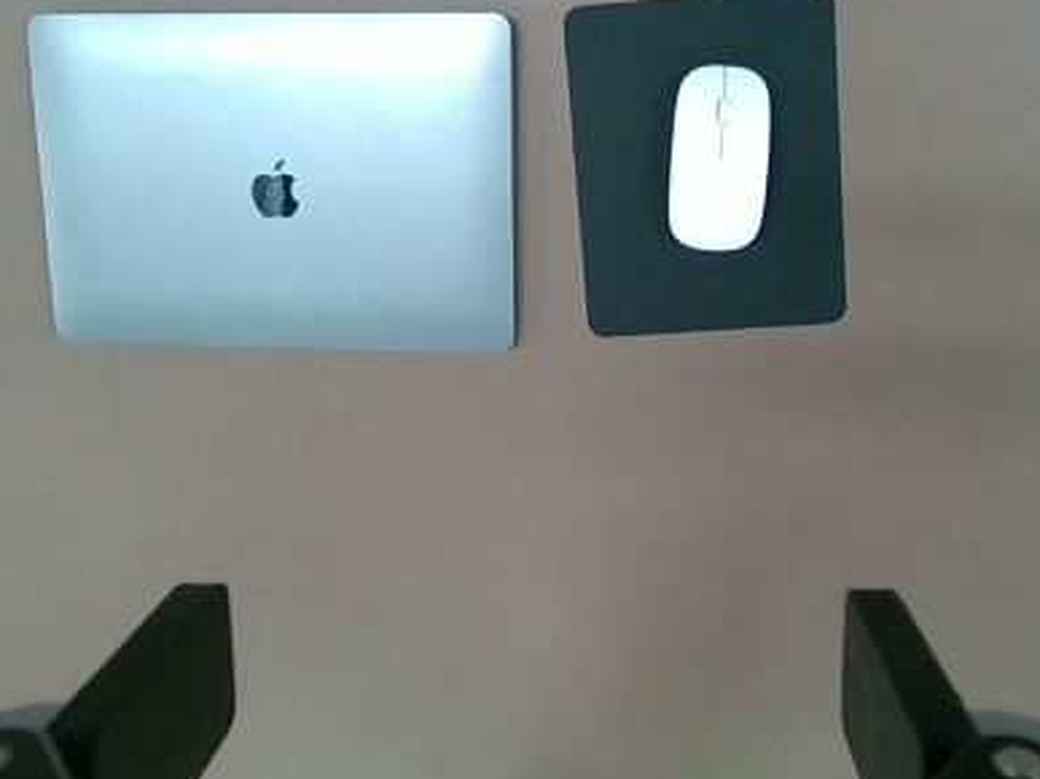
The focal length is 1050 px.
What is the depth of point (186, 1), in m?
0.645
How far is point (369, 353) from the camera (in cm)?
68.0
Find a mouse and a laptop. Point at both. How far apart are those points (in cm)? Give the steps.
Mouse: pixel (721, 119), depth ≈ 62.2 cm
Laptop: pixel (262, 178), depth ≈ 65.3 cm
Difference in the image plane ≈ 28.7 cm
Depth difference = 65.3 - 62.2 = 3.1 cm
Total distance = √(difference in the image plane² + depth difference²) = √(28.7² + 3.1²) = 28.9 cm
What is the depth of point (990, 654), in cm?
70.1
